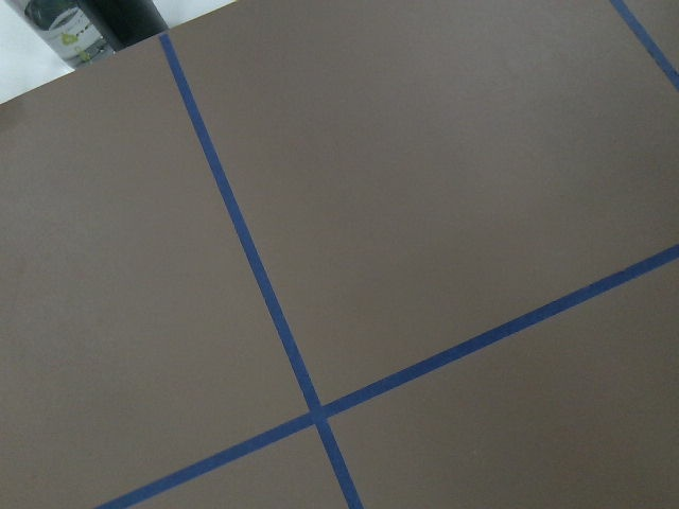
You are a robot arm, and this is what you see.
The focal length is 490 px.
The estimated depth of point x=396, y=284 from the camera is 0.398 metres.
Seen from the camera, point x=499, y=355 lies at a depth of 0.380 metres.
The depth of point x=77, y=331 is 0.406 metres.
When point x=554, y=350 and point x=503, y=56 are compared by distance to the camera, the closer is point x=554, y=350.
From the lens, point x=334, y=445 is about 0.372 metres away.
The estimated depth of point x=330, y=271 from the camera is 0.404 metres.
